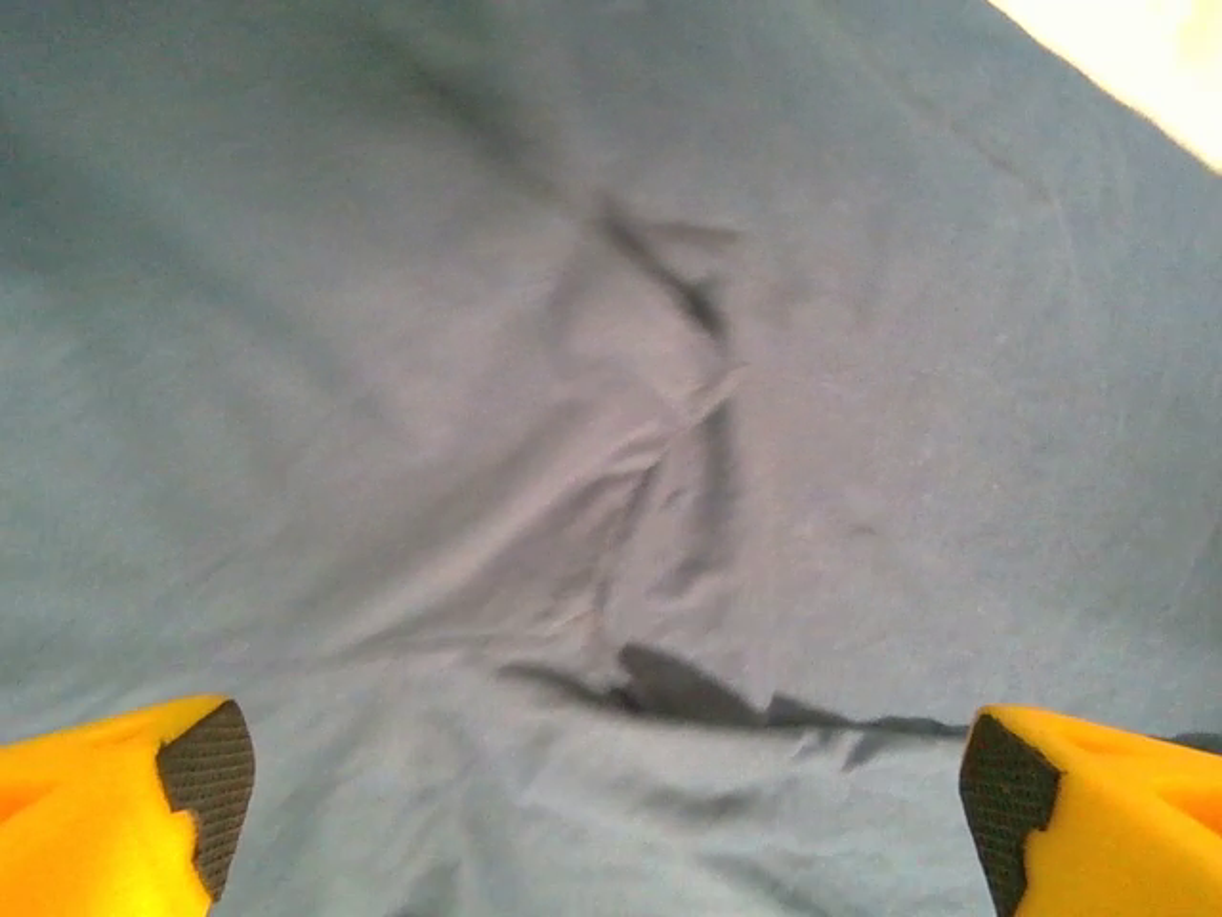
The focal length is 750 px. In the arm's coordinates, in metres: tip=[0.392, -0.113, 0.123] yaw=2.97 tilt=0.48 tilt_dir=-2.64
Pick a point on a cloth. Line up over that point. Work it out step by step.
Cloth: pixel (575, 383)
Spot straight below the gripper: (443, 533)
Error right in the picture ≈ 0.036 m
Error up in the picture ≈ 0.038 m
Picture right, in the arm's axes = (cos(yaw), sin(yaw)) = (cos(2.97), sin(2.97)) = (-0.985, 0.171)
Picture up, in the arm's axes = (-sin(yaw), cos(yaw)) = (-0.171, -0.985)
Move = error right · picture right + error up · picture up = 0.036 · (-0.985, 0.171) + 0.038 · (-0.171, -0.985) = (-0.042, -0.031) m
New position = tip + move = (0.392, -0.113) + (-0.042, -0.031) = (0.350, -0.144) m
Distance to move = √((-0.042)² + (-0.031)²) = 0.052 m
Lined up already (within 0.02 m)? 0.052 ≥ 0.02, so no
